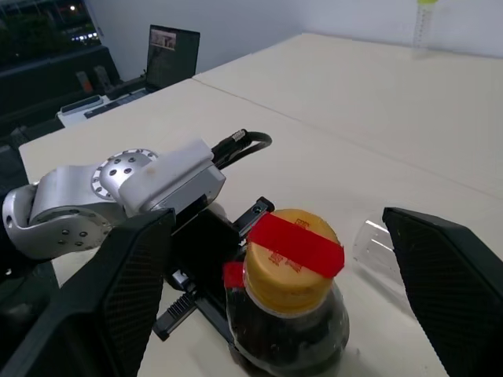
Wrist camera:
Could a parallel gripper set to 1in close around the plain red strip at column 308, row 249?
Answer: yes
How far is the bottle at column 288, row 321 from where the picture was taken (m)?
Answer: 0.114m
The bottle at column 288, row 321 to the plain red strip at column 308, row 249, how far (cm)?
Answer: 3.4cm
